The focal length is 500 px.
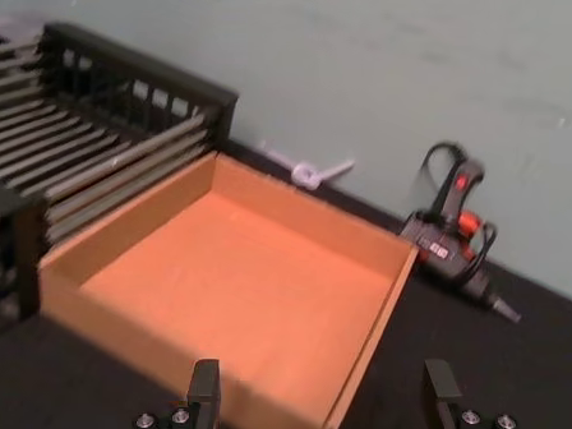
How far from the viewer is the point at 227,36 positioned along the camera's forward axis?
1.741 feet

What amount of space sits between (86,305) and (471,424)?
0.747 ft

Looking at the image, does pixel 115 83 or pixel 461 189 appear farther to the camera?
pixel 115 83

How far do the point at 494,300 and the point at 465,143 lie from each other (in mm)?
144

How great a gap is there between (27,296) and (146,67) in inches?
9.70

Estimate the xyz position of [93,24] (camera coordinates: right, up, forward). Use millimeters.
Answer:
(-231, 228, 615)

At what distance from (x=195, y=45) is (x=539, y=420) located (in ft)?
1.574

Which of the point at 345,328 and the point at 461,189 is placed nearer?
the point at 345,328

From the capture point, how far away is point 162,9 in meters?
0.557

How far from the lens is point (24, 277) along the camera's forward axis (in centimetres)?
29.5

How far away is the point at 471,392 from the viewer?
343 millimetres

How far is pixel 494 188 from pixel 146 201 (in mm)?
308

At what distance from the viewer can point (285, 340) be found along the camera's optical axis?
0.347 metres

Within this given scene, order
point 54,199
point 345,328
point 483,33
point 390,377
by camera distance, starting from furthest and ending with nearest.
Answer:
point 483,33
point 345,328
point 390,377
point 54,199

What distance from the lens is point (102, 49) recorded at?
477 millimetres

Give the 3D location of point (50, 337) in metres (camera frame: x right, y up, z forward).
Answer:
(-0.143, -0.075, 0.308)

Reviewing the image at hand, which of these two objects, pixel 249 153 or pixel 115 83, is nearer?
pixel 115 83

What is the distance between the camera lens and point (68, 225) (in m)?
0.322

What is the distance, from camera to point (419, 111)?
0.463 meters

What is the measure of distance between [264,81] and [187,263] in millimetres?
234

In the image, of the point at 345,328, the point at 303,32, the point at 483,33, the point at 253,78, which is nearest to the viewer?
the point at 345,328

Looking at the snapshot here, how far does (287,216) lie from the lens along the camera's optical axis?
44.9 centimetres

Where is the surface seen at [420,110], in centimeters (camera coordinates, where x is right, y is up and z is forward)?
(12.5, 9.6, 46.2)
